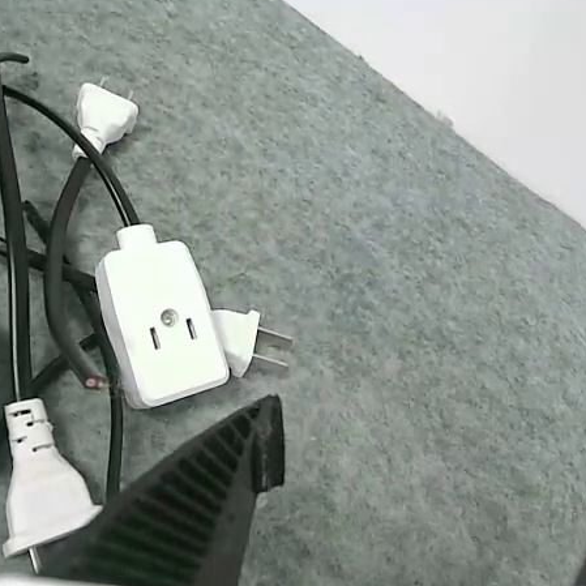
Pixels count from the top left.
[request] Reading the picture like a line of English text, which of the single-outlet socket or the loose plug located at [39, 487] would you reach first?
[reply] the loose plug
[request] To crop this photo so the small plug located at [244, 341] stays in but the loose plug located at [39, 487] is cut off, which side should I trim from, right or left?
[reply] left
[request] For a person standing where the camera is and facing the same way, which hand, right or left, is farther from the single-outlet socket?
[reply] right
